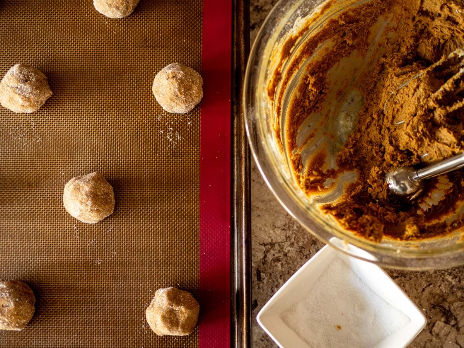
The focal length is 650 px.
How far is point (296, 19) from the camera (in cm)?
40.9
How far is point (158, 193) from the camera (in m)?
0.452
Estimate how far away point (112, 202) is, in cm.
44.5
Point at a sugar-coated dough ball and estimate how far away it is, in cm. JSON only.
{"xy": [172, 312], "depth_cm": 42.7}
